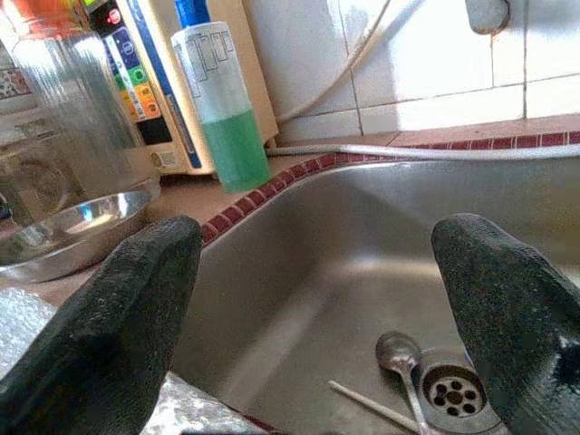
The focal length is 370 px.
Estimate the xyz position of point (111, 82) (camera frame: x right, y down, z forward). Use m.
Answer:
(-0.215, -0.157, 0.432)

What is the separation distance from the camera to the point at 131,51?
403mm

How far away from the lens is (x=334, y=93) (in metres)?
0.488

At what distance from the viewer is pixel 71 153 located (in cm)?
44.7

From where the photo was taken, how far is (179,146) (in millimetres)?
435

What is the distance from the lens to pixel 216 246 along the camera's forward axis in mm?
335

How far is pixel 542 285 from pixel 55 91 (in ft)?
1.636

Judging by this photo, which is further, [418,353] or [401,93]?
[401,93]

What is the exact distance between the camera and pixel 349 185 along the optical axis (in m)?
0.426

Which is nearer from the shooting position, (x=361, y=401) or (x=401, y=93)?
(x=361, y=401)

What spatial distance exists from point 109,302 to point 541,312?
0.073m

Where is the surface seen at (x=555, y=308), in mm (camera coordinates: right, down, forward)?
(44, 16, 60)

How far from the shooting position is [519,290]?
0.215ft

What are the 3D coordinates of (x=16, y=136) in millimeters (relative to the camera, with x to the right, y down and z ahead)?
(-320, -89, 420)

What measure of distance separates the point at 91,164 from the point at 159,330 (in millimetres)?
462

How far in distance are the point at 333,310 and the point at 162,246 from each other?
1.186ft

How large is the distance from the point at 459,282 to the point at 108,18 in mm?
462

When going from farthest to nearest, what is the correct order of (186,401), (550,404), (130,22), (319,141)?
(319,141) > (130,22) > (186,401) > (550,404)

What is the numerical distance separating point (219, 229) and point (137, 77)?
218 mm

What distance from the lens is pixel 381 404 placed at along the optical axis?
12.07 inches

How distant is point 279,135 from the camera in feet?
1.839

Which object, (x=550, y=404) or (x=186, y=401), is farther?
(x=186, y=401)

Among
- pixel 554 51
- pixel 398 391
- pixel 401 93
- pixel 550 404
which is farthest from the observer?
pixel 401 93
